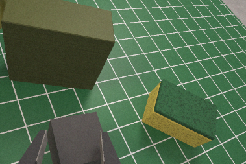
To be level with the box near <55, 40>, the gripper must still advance 2.1 inches.
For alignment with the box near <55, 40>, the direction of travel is left.
